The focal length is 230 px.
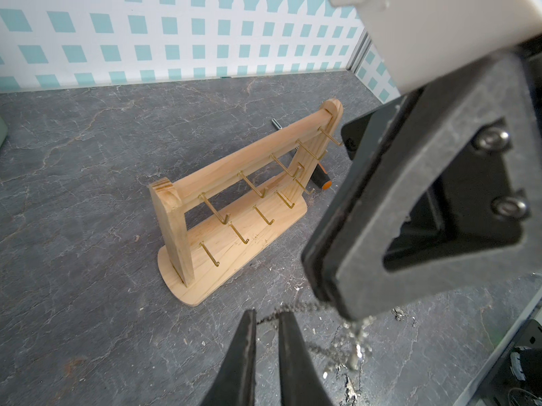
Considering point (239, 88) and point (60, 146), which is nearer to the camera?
point (60, 146)

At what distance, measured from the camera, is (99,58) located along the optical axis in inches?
17.35

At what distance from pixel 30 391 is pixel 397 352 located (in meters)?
0.428

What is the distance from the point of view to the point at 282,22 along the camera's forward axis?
57.6cm

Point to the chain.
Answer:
[357,337]

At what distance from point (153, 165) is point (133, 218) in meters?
0.099

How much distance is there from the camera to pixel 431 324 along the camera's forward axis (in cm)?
36.5

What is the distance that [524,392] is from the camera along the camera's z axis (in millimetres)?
341

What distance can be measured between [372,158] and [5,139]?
51.9cm

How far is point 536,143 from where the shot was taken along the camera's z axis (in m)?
0.065

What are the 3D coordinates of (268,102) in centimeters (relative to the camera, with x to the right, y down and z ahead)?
(-0.6, -23.5, 55.9)

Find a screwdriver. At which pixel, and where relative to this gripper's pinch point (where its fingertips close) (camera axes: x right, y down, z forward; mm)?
(322, 179), offset (98, -91, 335)

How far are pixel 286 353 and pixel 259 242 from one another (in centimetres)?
27.6

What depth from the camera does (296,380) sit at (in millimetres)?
63

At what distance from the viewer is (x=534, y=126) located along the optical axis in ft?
0.216

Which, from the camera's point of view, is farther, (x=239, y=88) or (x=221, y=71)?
(x=221, y=71)

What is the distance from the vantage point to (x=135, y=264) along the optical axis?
30.0 cm

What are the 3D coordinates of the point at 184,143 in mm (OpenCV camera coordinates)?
(-164, -107, 424)

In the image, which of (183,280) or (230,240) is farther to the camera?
(230,240)

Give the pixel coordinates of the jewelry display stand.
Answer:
[237, 211]
